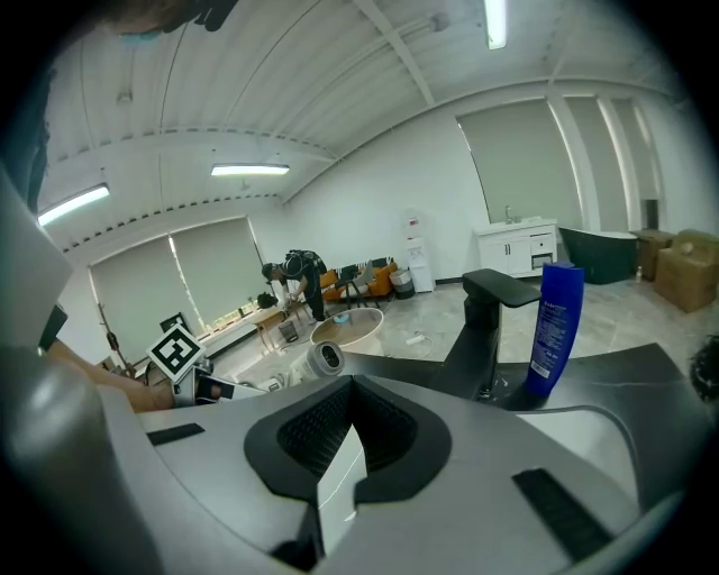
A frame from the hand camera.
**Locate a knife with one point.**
I don't see a knife.

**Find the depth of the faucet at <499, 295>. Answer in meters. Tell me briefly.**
Around 0.13 m.

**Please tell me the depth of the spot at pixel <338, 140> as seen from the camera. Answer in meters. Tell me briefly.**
Somewhere near 2.34 m.

